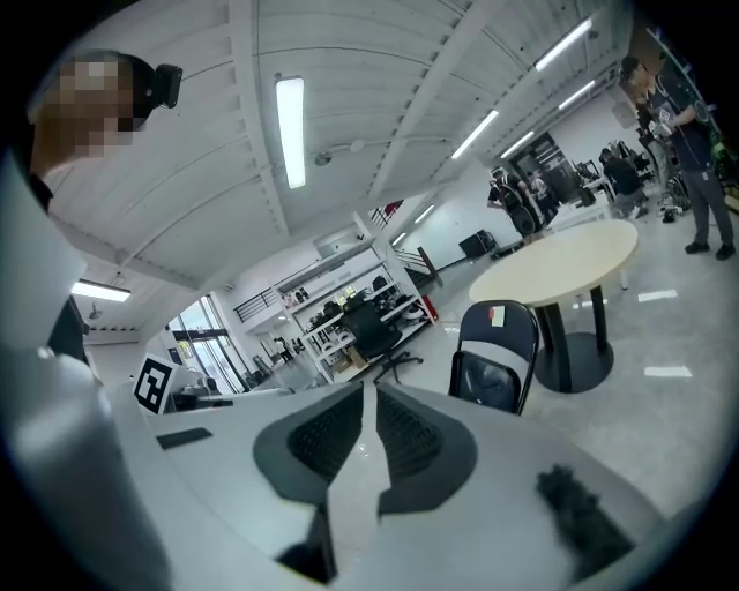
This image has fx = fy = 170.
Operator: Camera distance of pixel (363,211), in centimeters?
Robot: Roughly 335.4 centimeters.
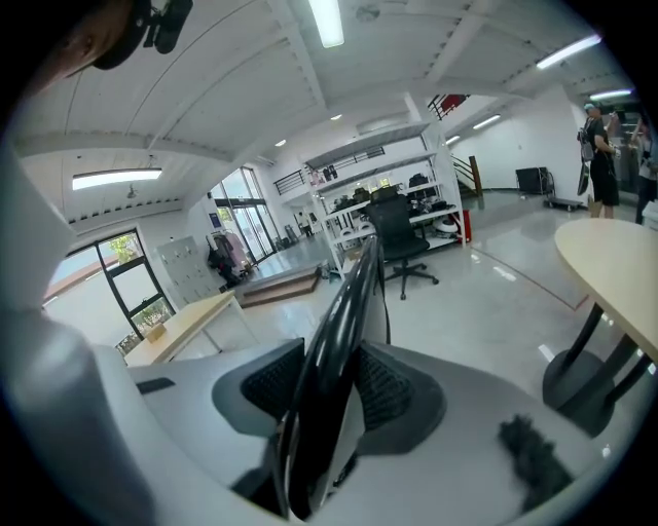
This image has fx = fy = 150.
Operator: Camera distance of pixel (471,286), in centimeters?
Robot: Roughly 121.7 centimeters.
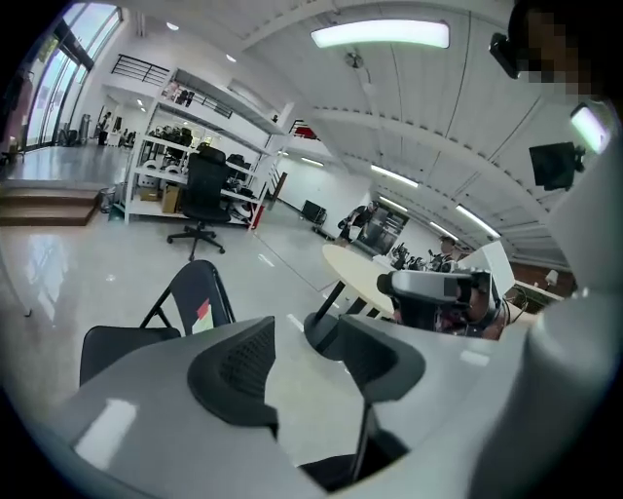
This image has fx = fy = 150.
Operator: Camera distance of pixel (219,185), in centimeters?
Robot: Roughly 159.1 centimeters.
